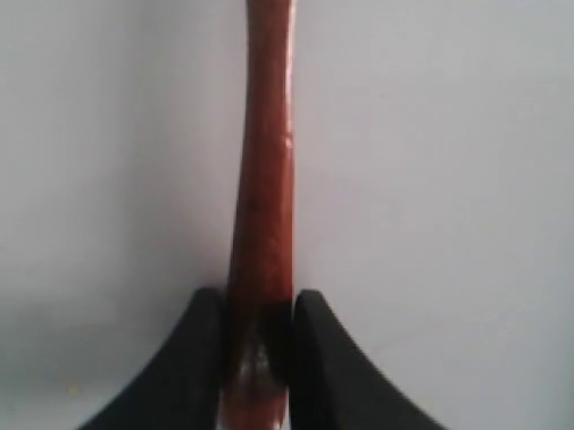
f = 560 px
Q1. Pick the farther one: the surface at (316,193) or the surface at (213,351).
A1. Checking the surface at (316,193) against the surface at (213,351), the farther from the camera turns out to be the surface at (316,193).

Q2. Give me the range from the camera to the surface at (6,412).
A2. The surface at (6,412) has a depth from the camera of 4.8 in.

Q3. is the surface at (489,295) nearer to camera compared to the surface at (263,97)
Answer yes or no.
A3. No

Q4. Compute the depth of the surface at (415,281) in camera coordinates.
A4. Looking through the camera, the surface at (415,281) is about 5.2 in away.

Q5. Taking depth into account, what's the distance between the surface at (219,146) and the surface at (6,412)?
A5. As the crow flies, the surface at (219,146) to the surface at (6,412) is 3.0 in.

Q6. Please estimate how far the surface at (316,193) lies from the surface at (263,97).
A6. The estimated distance from the surface at (263,97) to the surface at (316,193) is 1.1 in.

